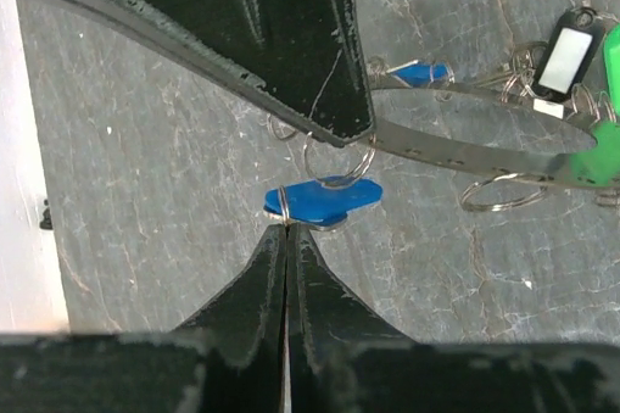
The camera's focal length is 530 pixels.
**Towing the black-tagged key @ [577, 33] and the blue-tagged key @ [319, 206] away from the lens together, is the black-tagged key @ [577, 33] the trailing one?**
no

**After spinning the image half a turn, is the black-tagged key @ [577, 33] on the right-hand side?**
no

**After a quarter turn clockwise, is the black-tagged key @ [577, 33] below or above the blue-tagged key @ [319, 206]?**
below

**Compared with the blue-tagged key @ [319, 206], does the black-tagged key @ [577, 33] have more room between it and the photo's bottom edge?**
yes

